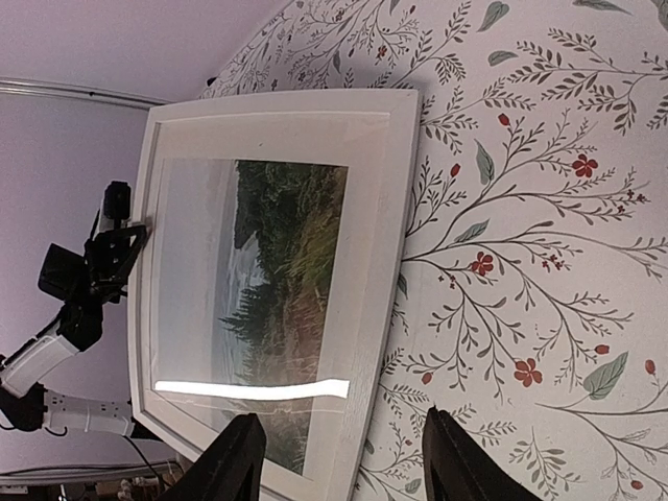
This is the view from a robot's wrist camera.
From this vantage point, how far off is point (186, 66)?
A) 6.0 inches
B) 12.5 inches
C) 26.3 inches
D) 2.8 inches
C
From this vantage point, how far off is point (488, 270)?
A) 8.4 inches
B) 5.0 inches
A
From this vantage point, how far off is point (118, 24)?
A) 27.6 inches
B) 19.0 inches
B
From this vantage point, how far off is point (581, 484)?
A) 8.1 inches
B) 16.5 inches
C) 5.7 inches
D) 11.6 inches
C
From this vantage point, how far off is point (554, 200)?
A) 2.8 inches
B) 7.1 inches
C) 1.8 inches
D) 4.5 inches
B
From this vantage point, how far off is point (327, 480)?
A) 3.5 inches
B) 1.9 inches
C) 6.4 inches
D) 11.6 inches
D
Need depth of point (370, 43) from the camera.
A) 5.6 inches
B) 26.6 inches
C) 12.2 inches
C
